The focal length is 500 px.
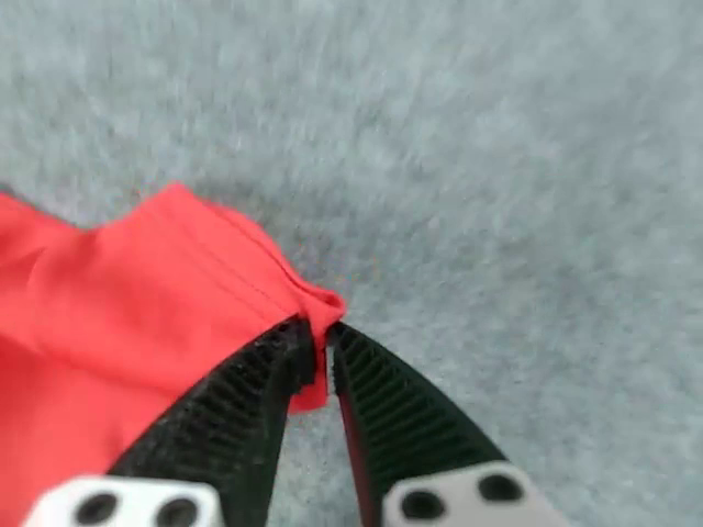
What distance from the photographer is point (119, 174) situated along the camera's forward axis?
194mm

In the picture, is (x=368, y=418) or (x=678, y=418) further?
(x=678, y=418)

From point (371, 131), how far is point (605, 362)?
150 mm

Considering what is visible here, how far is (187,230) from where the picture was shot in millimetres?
167

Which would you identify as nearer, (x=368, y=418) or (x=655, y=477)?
(x=368, y=418)

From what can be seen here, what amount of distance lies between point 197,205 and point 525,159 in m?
0.142

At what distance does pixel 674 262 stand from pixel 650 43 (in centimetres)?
10.1

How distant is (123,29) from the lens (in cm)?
19.4

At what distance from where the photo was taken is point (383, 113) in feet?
0.688

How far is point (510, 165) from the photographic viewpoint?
0.219 m

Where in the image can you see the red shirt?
(122, 318)

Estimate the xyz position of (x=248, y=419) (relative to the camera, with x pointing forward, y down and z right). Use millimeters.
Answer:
(95, 31, -18)

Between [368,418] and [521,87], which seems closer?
[368,418]

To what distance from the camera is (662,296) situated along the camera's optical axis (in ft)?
0.763

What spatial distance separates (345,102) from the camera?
207 mm

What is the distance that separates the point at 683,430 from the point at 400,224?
171 millimetres

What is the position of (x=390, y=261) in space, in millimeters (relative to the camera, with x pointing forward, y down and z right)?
(212, 2, 19)

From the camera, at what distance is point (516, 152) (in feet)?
0.720
